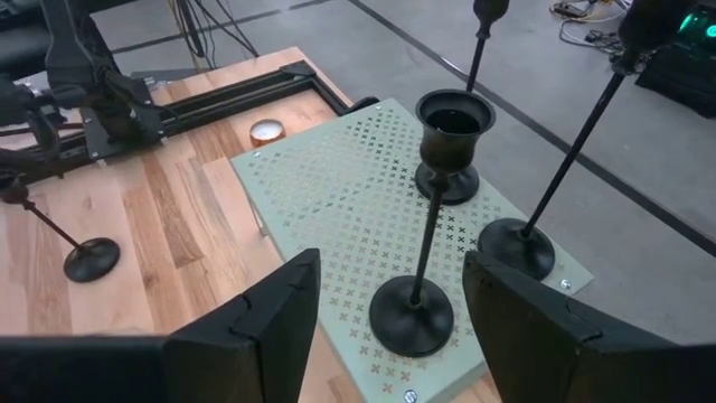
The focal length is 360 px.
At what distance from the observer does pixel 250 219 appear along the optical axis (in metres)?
0.549

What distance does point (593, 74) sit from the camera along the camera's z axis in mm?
2426

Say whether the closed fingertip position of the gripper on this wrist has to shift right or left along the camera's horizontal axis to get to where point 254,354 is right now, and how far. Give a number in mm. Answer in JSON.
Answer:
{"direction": "left", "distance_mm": 27}

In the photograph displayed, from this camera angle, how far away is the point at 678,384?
43mm

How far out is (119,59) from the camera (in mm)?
2408

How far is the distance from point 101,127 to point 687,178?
2.450m

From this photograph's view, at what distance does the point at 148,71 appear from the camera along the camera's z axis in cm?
215.6

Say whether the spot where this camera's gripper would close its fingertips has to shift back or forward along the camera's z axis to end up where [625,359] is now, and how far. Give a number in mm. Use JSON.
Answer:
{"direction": "back", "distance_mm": 59}

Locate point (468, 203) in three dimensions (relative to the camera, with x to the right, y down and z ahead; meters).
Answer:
(0.115, 0.000, 0.379)

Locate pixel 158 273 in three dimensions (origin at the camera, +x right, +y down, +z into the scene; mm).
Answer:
(-271, 96, 491)

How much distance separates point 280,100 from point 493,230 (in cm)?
54.2

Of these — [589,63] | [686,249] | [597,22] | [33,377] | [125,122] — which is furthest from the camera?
[597,22]

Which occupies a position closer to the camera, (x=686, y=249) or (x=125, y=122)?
(x=125, y=122)

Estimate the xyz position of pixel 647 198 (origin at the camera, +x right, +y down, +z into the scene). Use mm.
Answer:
(1399, -22, 1740)

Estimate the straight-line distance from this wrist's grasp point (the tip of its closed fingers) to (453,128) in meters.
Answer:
0.080

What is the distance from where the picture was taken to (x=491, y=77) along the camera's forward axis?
2379 millimetres

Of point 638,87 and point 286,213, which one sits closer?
point 286,213

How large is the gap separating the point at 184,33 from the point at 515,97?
1849mm

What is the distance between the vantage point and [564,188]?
1.764 m

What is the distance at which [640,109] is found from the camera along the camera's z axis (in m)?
2.190

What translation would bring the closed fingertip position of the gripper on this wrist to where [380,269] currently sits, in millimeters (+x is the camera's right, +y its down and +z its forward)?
(10, 41, 219)

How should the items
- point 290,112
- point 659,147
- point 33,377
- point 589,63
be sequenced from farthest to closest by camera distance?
point 589,63
point 659,147
point 290,112
point 33,377

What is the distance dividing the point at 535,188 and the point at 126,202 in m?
1.711

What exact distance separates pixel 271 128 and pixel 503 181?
1440 millimetres

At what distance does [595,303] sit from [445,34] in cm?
213.4

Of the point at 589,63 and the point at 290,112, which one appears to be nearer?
the point at 290,112

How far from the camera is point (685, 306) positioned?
4.532 feet
